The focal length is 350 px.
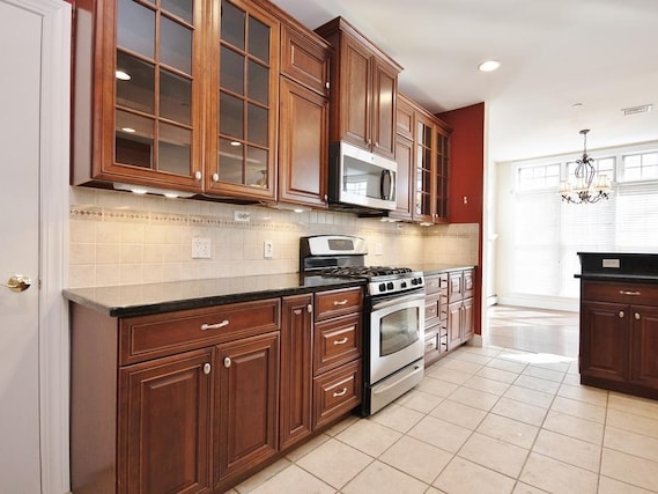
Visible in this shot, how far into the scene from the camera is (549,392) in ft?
8.90

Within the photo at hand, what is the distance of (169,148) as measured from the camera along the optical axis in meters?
1.66

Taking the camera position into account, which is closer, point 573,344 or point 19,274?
point 19,274

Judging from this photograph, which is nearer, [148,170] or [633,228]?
[148,170]

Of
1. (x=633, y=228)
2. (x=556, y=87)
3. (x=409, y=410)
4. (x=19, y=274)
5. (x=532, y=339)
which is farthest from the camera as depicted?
(x=633, y=228)

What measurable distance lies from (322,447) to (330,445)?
0.05m

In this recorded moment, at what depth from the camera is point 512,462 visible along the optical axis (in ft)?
5.99

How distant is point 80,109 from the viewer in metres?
1.55

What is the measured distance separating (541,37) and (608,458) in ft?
9.26

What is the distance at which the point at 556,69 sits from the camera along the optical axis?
313 centimetres

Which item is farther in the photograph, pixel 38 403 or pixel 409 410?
pixel 409 410

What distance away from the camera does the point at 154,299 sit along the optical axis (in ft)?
4.52

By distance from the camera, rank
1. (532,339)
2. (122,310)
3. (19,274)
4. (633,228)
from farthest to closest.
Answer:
(633,228) > (532,339) > (19,274) > (122,310)

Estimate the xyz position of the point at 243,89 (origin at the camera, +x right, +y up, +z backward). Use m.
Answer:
(-0.47, 0.86, -1.95)

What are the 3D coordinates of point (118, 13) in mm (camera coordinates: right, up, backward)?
(-874, 971, -1493)

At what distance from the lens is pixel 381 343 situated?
2366 millimetres

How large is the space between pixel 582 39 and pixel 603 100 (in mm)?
1555

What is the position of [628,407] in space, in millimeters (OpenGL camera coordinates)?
(2125, -1140, -2463)

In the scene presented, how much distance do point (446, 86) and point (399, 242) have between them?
1.66 metres

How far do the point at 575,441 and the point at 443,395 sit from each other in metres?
0.85

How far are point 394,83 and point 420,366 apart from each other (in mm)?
2339

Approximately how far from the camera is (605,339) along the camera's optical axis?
2.76 metres

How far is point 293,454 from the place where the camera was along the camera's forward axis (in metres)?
1.90
